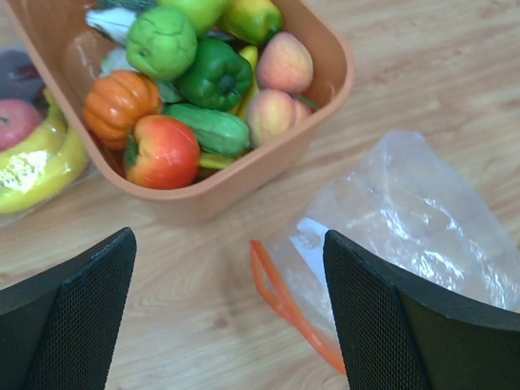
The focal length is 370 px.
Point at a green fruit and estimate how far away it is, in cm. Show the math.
Location: (161, 41)
Endpoints: (161, 7), (161, 79)
Apparent size = 79 - 7 = 72 px
Actual size: about 6.6 cm
Distance from the camera = focal length * actual size / apparent size = 370 * 6.6 / 72 = 33.9 cm
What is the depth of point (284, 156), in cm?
39.7
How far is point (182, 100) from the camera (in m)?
0.43
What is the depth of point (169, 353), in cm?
42.2
